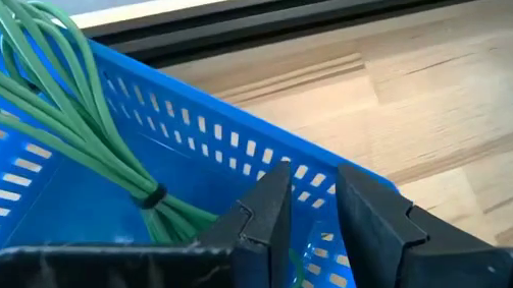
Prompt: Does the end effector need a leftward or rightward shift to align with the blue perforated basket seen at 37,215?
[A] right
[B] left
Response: [B] left

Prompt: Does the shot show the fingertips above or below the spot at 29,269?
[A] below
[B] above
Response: [B] above

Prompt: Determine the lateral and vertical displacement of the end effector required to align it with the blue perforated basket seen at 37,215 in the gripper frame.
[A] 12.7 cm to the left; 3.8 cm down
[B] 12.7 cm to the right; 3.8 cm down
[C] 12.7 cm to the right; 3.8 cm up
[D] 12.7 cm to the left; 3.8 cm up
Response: [A] 12.7 cm to the left; 3.8 cm down

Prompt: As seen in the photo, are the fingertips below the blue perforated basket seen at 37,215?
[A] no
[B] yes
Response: [A] no

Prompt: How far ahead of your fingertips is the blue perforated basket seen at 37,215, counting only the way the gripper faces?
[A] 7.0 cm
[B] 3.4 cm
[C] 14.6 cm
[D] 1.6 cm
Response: [B] 3.4 cm

